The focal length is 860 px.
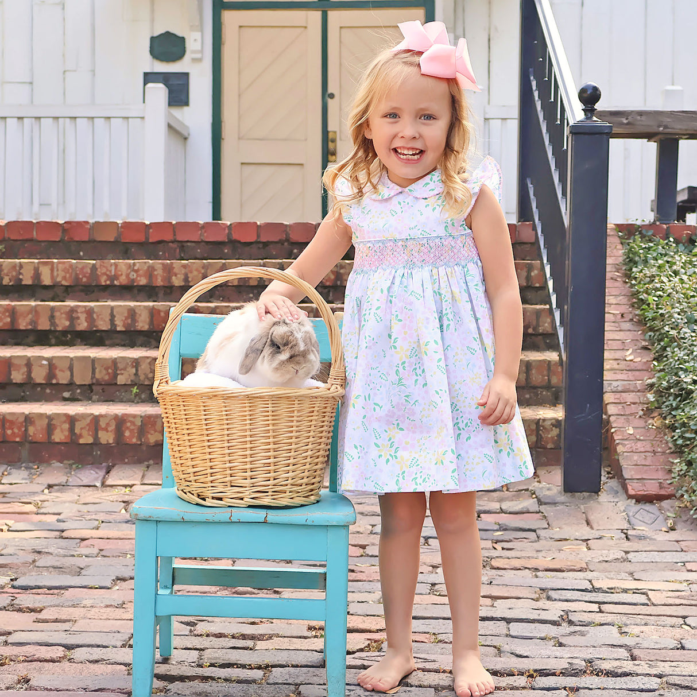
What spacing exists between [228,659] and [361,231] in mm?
1220

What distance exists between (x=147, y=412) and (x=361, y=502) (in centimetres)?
119

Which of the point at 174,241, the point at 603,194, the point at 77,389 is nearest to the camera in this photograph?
the point at 603,194

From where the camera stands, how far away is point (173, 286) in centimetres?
518

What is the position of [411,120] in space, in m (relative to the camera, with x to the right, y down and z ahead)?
(0.16, -0.57, 2.15)

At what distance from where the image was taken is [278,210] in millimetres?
7660

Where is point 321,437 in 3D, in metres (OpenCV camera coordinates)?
(-0.07, 0.21, 2.06)

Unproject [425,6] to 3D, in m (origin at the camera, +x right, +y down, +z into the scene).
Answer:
(0.67, -2.98, 7.45)

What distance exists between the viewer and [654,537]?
3.42 meters

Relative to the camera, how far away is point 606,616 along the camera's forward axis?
2646mm

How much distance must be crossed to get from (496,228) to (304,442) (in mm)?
753

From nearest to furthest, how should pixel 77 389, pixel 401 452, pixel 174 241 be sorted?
pixel 401 452 < pixel 77 389 < pixel 174 241

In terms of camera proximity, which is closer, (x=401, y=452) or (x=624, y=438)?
(x=401, y=452)

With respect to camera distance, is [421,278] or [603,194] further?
[603,194]

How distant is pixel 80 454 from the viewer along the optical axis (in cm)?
431

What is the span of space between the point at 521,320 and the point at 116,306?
323 cm

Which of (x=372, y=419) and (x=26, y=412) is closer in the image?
(x=372, y=419)

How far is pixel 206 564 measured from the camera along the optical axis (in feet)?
10.2

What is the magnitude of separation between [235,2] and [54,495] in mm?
5147

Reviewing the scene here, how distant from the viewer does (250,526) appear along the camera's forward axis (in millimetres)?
2014

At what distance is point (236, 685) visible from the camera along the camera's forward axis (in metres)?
2.18

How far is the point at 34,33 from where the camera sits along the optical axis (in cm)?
745

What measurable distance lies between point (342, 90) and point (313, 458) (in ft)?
19.7
